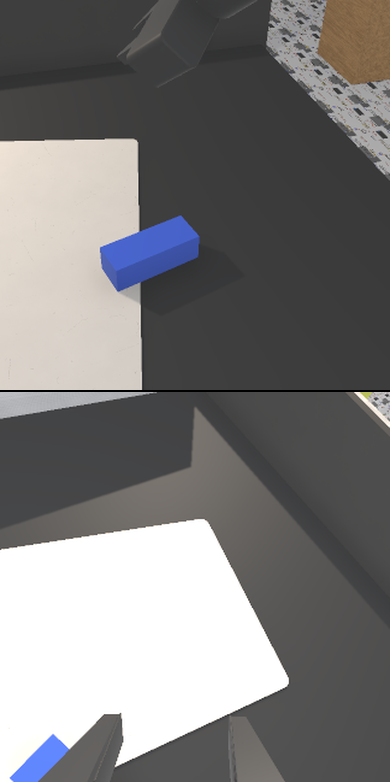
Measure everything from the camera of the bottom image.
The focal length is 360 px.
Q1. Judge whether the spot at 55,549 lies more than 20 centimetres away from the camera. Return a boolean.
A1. true

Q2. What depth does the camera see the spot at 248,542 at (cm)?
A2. 55.8 centimetres

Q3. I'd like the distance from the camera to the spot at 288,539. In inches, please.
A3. 23.3 inches

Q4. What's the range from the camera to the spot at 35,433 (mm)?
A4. 526 millimetres

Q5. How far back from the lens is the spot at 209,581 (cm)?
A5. 49.5 centimetres

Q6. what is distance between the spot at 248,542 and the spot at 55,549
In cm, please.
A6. 27.9 centimetres

